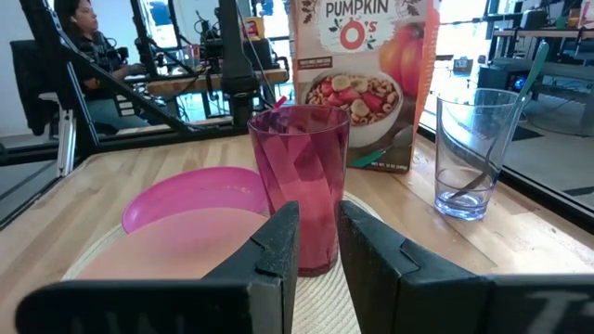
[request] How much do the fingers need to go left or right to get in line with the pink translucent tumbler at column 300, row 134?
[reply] left 0.8 cm
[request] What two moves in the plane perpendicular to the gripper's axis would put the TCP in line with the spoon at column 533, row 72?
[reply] right 21.9 cm, up 4.1 cm
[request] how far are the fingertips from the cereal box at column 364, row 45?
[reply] 38.8 cm
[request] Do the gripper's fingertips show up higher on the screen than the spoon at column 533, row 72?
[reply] no
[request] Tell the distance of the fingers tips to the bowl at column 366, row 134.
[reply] 39.7 cm
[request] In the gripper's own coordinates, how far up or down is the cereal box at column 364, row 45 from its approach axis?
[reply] up 6.9 cm
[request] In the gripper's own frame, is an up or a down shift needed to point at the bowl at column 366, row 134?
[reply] down
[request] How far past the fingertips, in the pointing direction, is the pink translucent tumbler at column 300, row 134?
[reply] 12.1 cm
